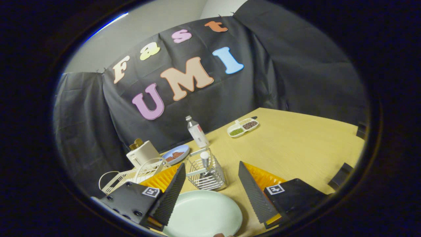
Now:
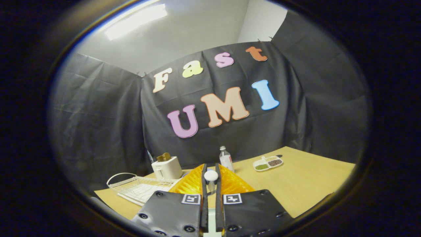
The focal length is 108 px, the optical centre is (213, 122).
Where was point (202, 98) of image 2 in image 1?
[161, 75]
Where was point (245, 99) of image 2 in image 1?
[207, 67]
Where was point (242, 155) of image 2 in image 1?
[215, 123]
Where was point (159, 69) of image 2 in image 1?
[117, 60]
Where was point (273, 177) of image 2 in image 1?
[251, 141]
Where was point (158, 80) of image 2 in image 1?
[117, 70]
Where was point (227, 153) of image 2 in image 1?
[195, 122]
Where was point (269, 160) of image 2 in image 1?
[243, 124]
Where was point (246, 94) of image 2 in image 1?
[207, 62]
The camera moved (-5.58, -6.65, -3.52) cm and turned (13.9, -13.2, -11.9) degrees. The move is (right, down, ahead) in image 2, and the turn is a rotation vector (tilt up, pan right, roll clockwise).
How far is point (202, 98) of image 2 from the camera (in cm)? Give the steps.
Same point in image 1: (161, 75)
Lens distortion: too large to triangulate
Depth by eye ≈ 93.7 cm
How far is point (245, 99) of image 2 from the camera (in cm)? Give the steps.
Same point in image 1: (207, 67)
Lens distortion: too large to triangulate
Depth by eye ≈ 85.0 cm
